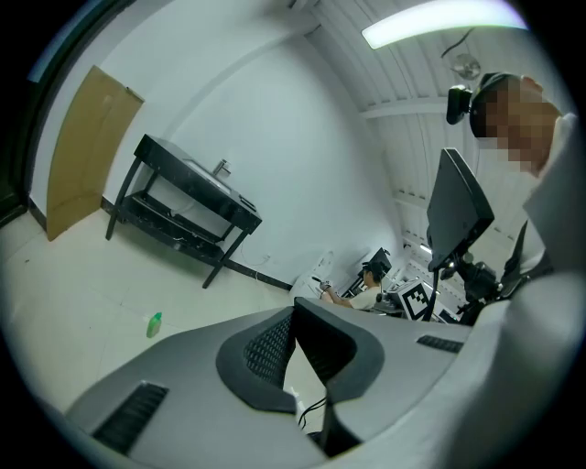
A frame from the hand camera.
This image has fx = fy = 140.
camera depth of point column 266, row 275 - 1.93 m
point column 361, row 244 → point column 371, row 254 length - 0.67 m
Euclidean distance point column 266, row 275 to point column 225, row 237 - 0.84 m
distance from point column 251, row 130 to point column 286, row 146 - 0.37 m
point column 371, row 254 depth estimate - 2.96 m
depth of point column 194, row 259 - 1.27 m
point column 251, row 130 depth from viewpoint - 1.08 m
